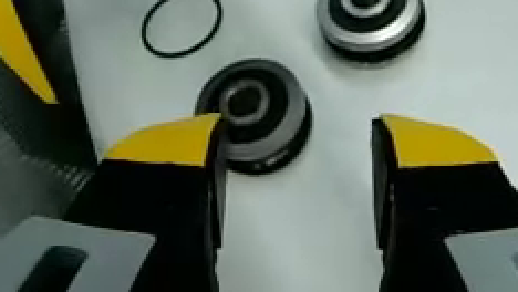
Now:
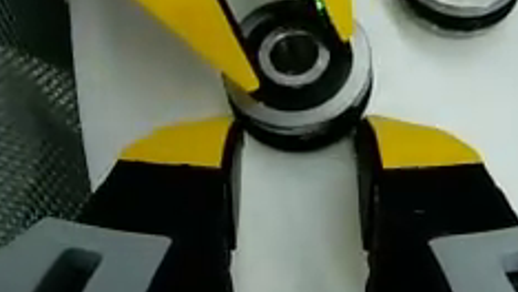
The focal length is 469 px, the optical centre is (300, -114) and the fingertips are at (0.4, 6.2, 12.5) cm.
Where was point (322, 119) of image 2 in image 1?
[271, 148]
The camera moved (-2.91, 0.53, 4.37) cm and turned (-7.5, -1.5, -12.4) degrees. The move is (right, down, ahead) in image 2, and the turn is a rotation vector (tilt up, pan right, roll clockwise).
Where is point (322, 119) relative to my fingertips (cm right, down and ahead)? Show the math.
Match in image 1: (271, 148)
Lens distortion: too large to triangulate
Depth ≈ 11.0 cm
Right of the camera ≈ 0.6 cm
Down from the camera ≈ 6.0 cm
Offset = (right, down, depth) - fingertips = (0.6, 6.0, 11.0) - (0.4, 6.2, 12.5) = (0.2, -0.2, -1.5) cm
Is that point where the fingertips would close? yes
